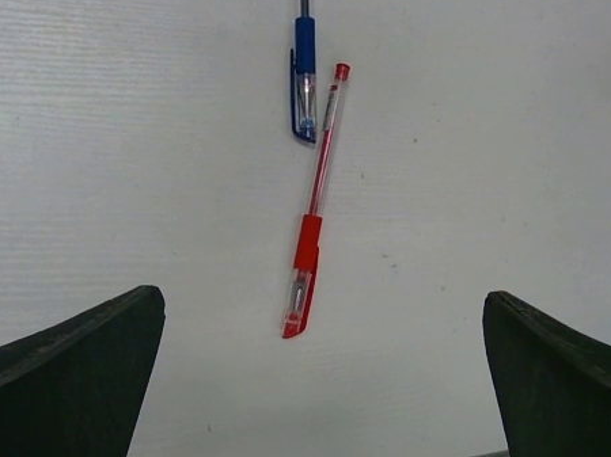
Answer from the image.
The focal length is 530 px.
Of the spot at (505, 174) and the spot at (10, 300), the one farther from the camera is the spot at (505, 174).
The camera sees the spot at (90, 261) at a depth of 10.0 inches.
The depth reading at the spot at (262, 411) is 10.9 inches.
